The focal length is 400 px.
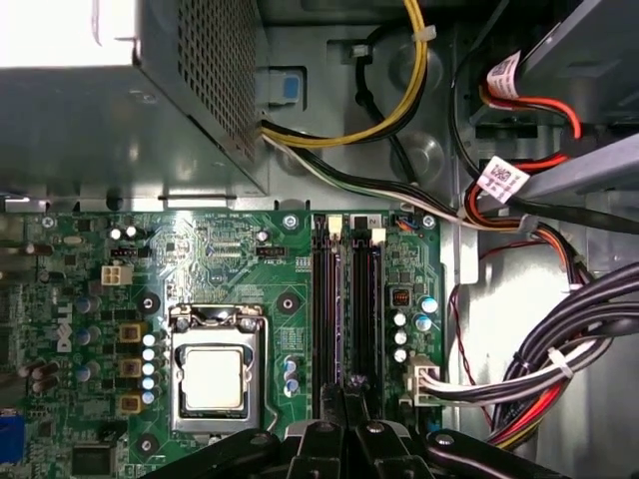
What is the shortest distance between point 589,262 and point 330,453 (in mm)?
140

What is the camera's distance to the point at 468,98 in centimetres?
21.5

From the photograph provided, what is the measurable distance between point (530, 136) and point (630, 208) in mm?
69

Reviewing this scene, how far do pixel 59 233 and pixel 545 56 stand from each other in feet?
0.799

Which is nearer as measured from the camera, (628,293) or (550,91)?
(628,293)

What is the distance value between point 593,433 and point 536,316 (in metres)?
0.073

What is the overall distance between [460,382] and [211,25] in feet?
0.671

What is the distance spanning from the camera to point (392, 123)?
17.2 centimetres

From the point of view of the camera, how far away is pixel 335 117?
22.4 cm

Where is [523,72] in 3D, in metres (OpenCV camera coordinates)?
(0.081, -0.068, 0.154)

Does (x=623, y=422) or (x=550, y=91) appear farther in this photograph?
(x=623, y=422)

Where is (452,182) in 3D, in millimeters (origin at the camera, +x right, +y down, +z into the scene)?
(75, -35, 219)

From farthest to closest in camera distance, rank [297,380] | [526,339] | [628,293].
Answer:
[297,380] > [526,339] > [628,293]

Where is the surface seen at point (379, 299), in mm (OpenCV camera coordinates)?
(31, 27, 196)

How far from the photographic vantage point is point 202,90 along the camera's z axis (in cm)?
10.8

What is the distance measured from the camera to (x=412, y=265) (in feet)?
0.686

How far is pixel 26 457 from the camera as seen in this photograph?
8.25 inches

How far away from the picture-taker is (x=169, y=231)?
0.213 metres

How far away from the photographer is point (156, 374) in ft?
0.680

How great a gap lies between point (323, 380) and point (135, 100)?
0.160 metres

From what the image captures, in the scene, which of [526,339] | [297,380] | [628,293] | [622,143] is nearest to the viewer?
[622,143]

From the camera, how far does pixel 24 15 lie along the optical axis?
72mm

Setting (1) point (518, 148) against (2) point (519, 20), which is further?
(1) point (518, 148)
